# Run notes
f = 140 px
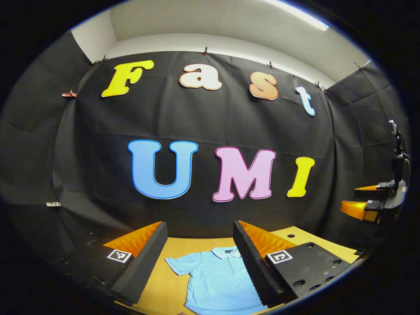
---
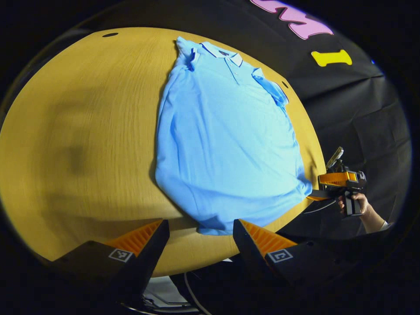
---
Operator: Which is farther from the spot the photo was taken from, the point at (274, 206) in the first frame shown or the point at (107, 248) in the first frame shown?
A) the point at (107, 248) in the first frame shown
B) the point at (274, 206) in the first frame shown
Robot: B
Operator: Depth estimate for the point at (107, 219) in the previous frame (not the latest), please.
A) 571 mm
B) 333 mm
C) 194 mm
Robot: A
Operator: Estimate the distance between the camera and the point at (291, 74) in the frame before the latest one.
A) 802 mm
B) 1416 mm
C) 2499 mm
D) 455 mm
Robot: A
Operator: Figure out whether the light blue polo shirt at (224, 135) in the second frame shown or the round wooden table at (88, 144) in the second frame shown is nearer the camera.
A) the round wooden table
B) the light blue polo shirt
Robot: A
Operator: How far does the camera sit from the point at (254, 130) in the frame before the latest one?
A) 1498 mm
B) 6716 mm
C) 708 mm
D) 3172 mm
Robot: C
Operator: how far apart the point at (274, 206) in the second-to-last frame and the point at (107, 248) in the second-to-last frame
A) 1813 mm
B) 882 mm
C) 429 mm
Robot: B
